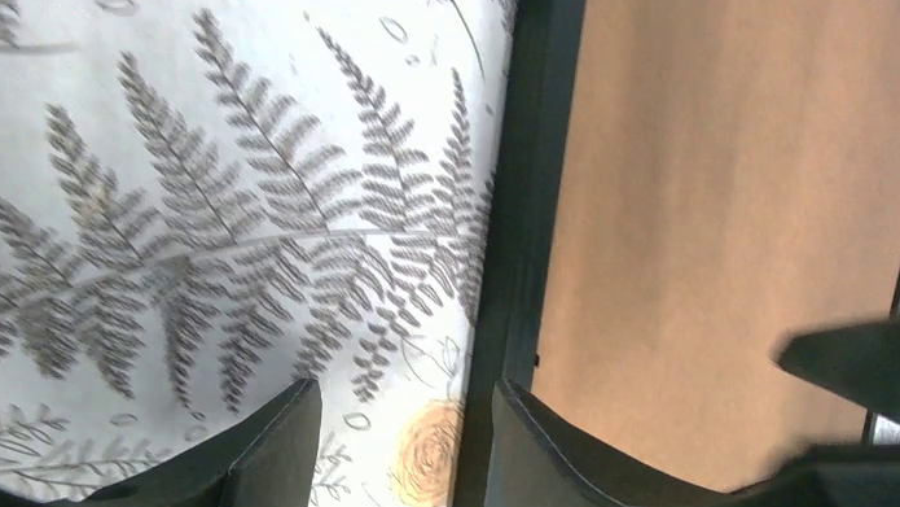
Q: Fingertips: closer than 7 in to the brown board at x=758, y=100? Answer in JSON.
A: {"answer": false}
